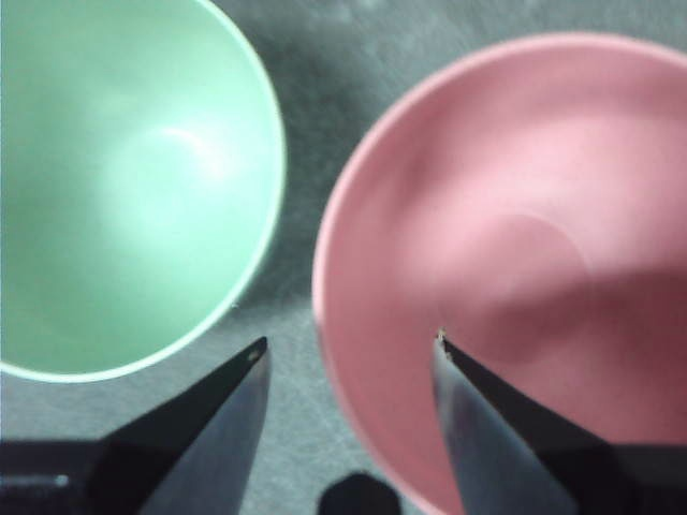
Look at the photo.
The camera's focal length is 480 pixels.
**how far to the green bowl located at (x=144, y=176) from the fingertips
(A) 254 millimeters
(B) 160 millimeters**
(B) 160 millimeters

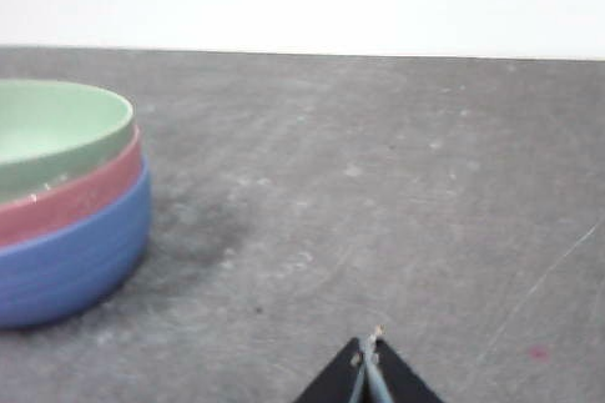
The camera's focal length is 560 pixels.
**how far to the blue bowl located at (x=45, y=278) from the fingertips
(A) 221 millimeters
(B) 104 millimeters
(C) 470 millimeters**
(A) 221 millimeters

